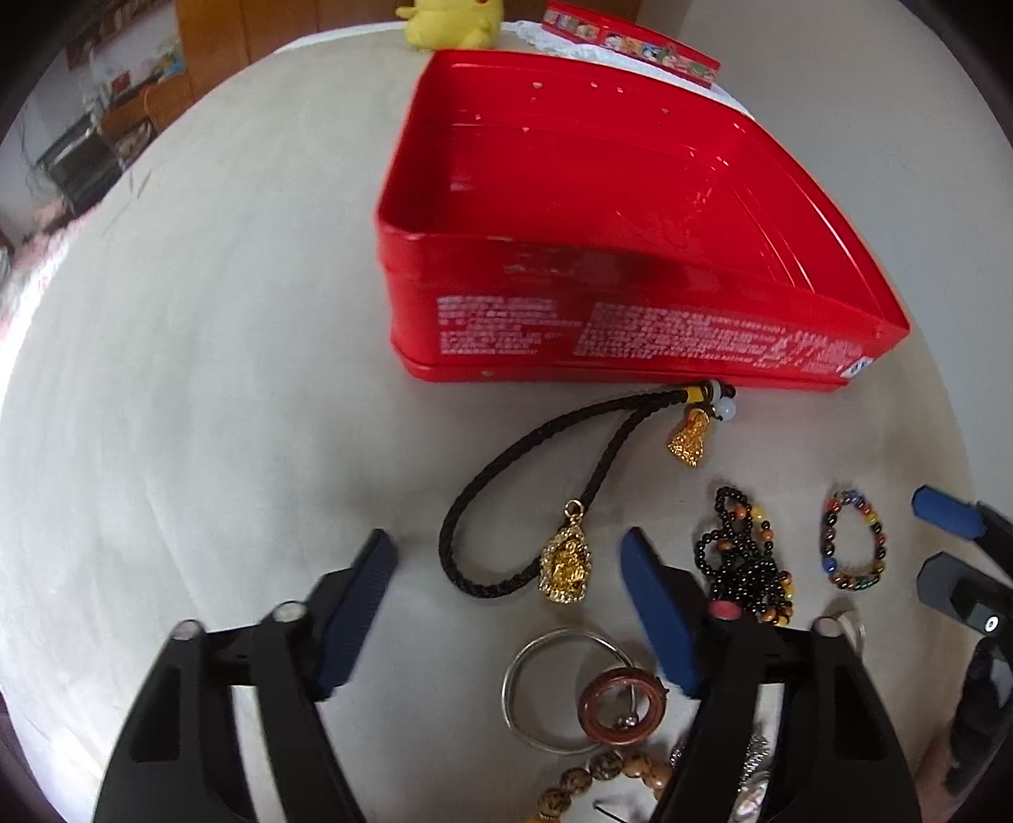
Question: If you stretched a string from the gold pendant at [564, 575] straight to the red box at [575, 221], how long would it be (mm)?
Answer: 158 millimeters

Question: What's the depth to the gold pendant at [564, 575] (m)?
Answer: 0.104 meters

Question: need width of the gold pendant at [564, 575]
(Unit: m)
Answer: 0.014 meters

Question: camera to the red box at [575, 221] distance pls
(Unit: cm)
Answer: 16.7 centimeters

